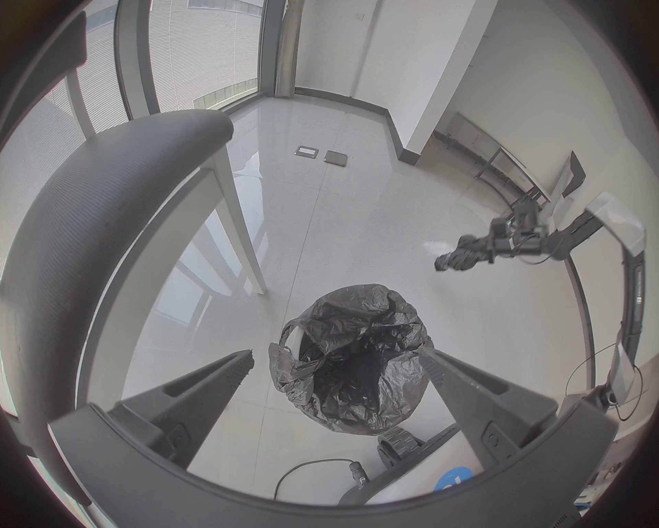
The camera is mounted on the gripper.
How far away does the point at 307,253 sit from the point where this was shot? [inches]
22.8 inches

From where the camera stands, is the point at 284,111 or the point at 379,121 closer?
the point at 284,111

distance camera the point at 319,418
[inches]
7.5 inches

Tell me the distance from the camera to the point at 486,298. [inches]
25.8 inches

